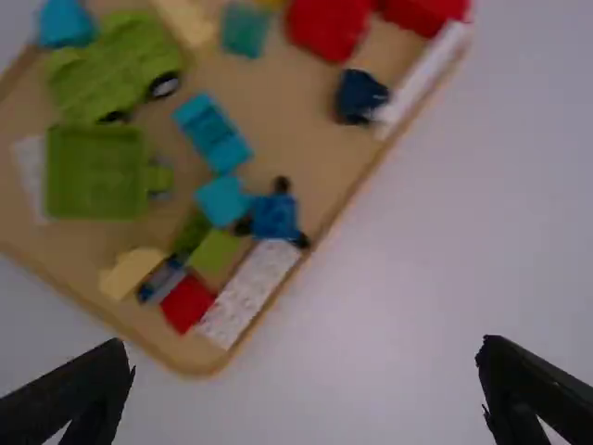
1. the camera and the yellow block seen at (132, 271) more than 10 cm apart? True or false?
True.
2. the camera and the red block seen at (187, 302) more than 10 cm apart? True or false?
True.
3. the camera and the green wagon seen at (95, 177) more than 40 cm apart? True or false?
False.
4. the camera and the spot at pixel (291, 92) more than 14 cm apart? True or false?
True.
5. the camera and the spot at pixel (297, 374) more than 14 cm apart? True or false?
True.
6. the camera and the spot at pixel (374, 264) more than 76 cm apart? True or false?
False.
